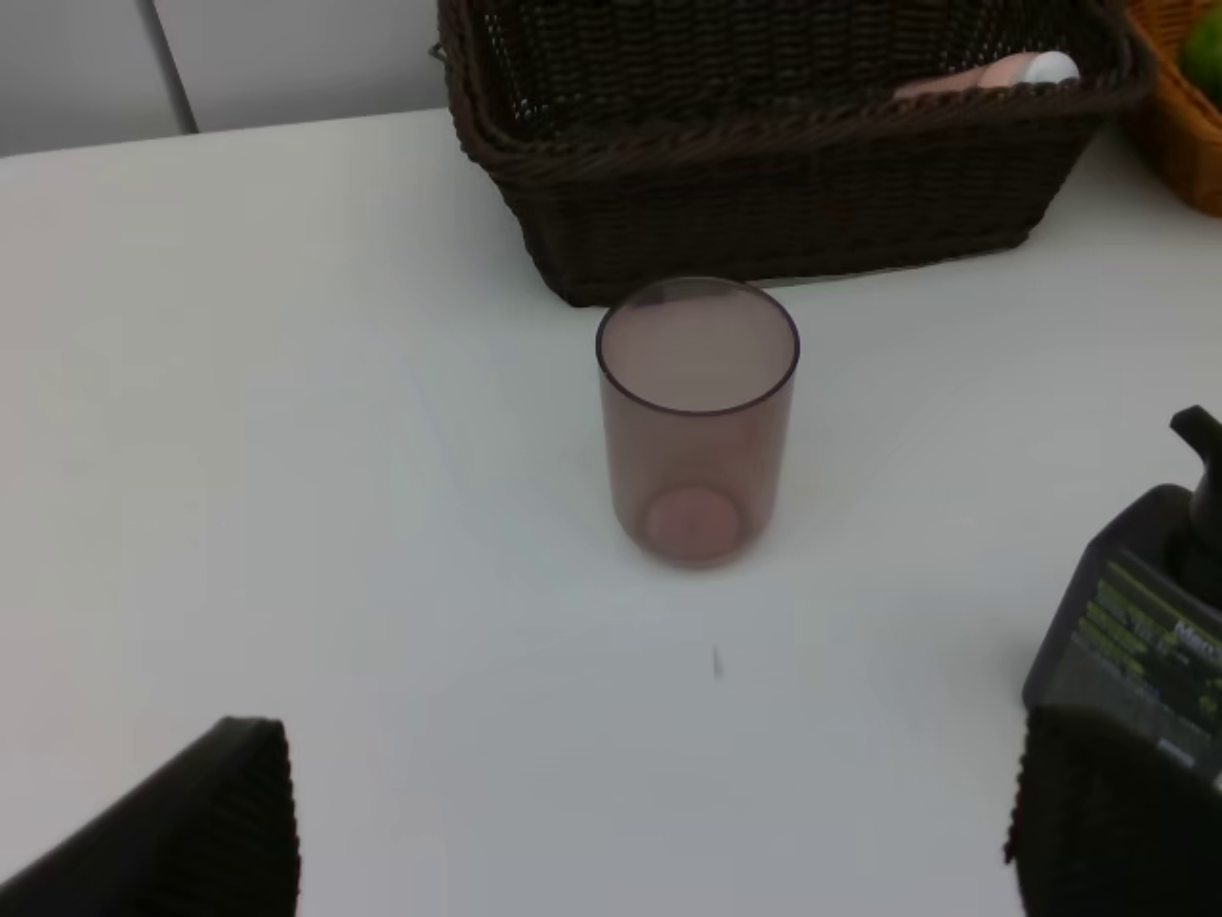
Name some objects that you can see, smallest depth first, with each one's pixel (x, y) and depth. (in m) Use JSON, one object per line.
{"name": "dark brown wicker basket", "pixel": [1108, 822], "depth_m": 0.099}
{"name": "black plastic bottle", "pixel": [1135, 637], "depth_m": 0.343}
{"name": "translucent pink cup", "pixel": [697, 375], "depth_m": 0.432}
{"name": "dark brown wicker basket", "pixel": [631, 144], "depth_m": 0.464}
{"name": "pink tube with white cap", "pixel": [1026, 67], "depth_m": 0.521}

